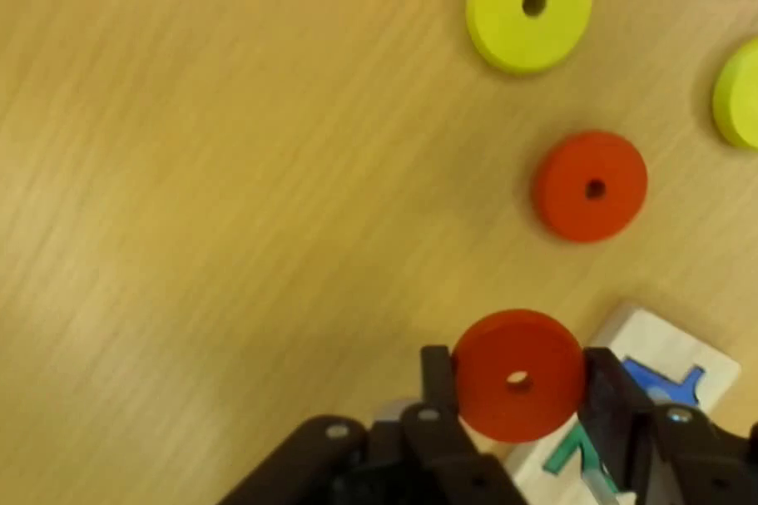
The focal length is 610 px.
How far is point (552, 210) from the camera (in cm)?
20.0
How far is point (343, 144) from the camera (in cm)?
19.4
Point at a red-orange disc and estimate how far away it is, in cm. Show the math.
Location: (517, 352)
Edge pixels: (456, 381), (583, 370)
Span in pixels = √((583 − 456)² + (381 − 370)²) = 127 px
Actual span ≈ 3.1 cm
Depth = focal length × actual span ÷ span in pixels = 610 × 3.1 ÷ 127 = 14.9 cm
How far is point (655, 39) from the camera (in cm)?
19.2
